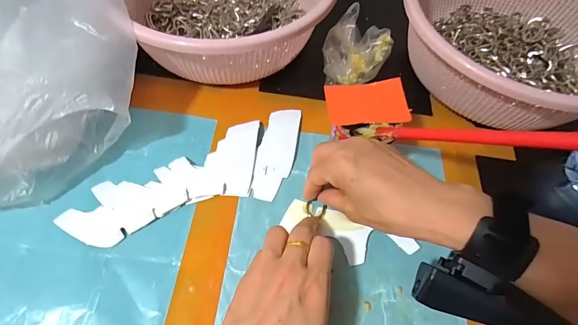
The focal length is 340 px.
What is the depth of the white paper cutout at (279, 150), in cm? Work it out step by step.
Endpoints: (284, 109), (266, 201)
Actual size ≈ 10.6 cm
Size in the image = √((284 − 266)² + (201 − 109)²) = 94 px
Distance = focal length × actual size ÷ size in the image = 340 × 10.6 ÷ 94 = 38.3 cm
